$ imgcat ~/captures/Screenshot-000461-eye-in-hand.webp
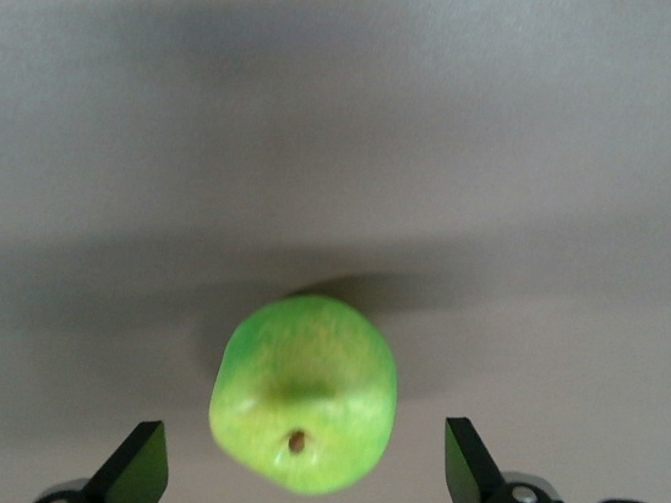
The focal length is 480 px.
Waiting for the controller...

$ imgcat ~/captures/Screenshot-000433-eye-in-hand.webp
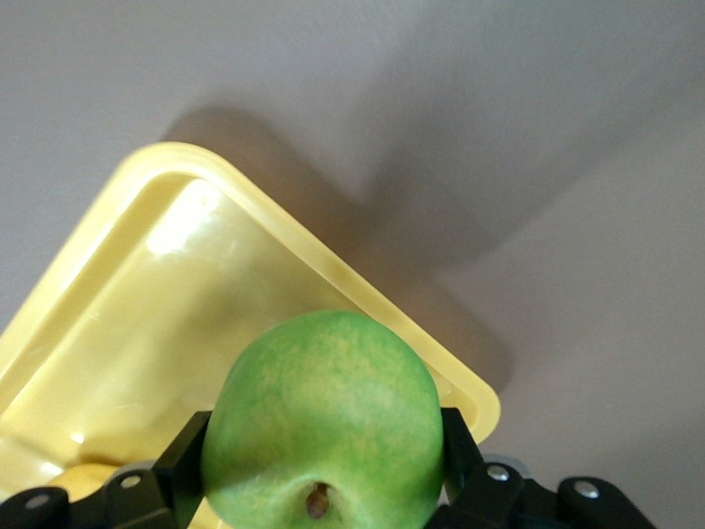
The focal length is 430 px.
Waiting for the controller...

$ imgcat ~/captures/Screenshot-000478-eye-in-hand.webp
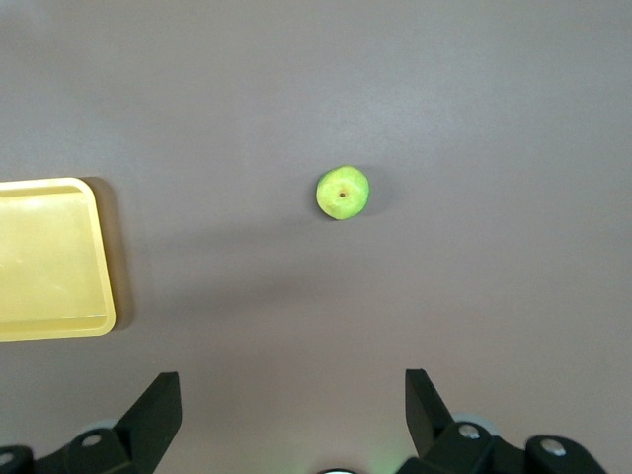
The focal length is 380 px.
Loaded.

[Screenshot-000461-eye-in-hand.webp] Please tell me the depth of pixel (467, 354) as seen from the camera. 24.1 centimeters.
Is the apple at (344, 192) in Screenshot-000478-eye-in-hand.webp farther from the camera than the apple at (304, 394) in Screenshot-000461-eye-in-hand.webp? Yep.
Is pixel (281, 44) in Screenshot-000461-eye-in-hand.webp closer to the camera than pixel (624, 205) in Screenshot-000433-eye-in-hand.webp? Yep.
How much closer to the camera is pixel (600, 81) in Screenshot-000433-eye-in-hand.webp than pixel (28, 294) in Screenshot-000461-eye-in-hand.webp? 4.1 centimeters.
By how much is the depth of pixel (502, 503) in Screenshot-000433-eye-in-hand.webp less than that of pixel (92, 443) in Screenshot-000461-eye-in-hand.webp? 18.7 centimeters.
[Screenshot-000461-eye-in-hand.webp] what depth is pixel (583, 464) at 27.5 centimeters.
